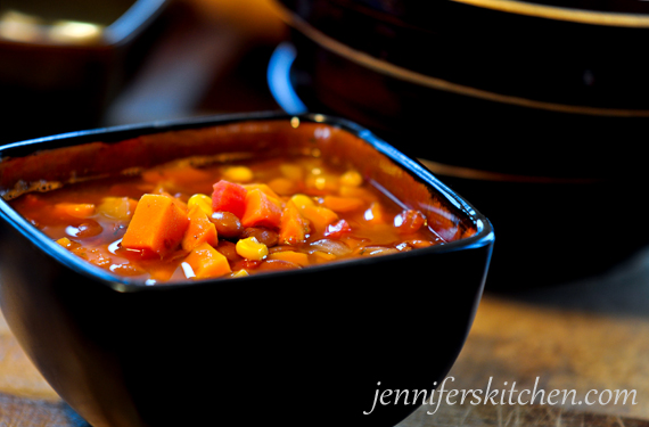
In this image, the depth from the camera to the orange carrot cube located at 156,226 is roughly 28.2 cm.
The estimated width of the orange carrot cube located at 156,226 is 1.6 cm.
